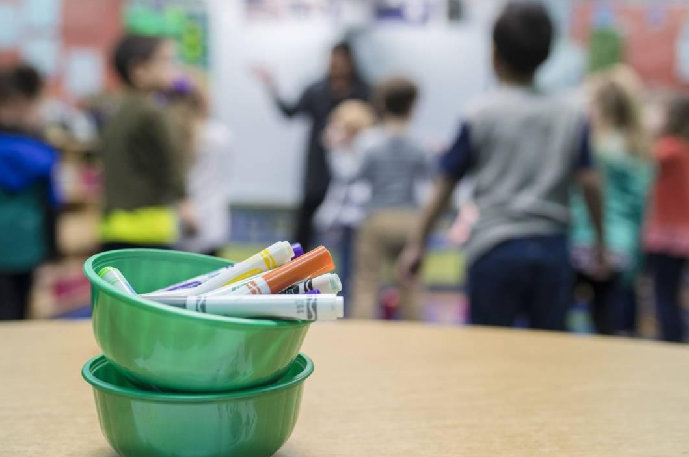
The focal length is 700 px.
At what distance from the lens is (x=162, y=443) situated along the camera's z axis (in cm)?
46

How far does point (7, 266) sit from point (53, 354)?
189 cm

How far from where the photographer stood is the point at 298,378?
50cm

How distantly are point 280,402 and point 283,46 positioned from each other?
4.93 meters

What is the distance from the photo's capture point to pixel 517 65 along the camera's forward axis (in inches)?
66.3

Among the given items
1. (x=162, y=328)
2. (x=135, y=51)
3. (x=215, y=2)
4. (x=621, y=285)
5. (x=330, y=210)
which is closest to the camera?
(x=162, y=328)

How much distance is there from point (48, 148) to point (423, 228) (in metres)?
1.55

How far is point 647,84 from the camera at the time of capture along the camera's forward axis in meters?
5.10

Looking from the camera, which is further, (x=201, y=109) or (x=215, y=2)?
(x=215, y=2)

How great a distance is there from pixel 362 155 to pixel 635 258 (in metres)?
1.23

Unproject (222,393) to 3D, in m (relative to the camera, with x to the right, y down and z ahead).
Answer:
(-0.08, 0.11, 0.46)

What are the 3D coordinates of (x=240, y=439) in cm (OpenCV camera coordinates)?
(-7, 14, 47)

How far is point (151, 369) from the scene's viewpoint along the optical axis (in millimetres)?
451

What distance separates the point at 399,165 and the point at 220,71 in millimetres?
2507

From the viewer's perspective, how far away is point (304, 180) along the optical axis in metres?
4.24

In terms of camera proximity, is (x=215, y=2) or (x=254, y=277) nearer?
(x=254, y=277)

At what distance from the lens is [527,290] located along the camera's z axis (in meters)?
1.67

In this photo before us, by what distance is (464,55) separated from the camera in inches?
203

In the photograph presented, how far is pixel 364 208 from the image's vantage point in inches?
132

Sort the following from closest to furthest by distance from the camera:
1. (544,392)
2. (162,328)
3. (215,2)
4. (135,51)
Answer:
1. (162,328)
2. (544,392)
3. (135,51)
4. (215,2)

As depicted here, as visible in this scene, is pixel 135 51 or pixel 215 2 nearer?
pixel 135 51

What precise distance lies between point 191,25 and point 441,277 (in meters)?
2.60

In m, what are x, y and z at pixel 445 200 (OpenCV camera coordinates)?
(0.25, -0.07, 1.77)
